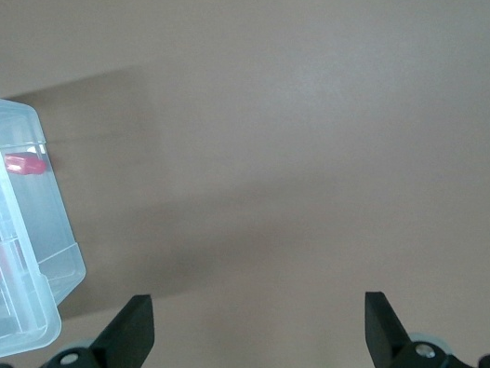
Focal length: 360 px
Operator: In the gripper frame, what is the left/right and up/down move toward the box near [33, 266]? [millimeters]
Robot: 289mm to the left, 91mm down
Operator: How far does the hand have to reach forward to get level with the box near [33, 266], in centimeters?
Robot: 26.3cm
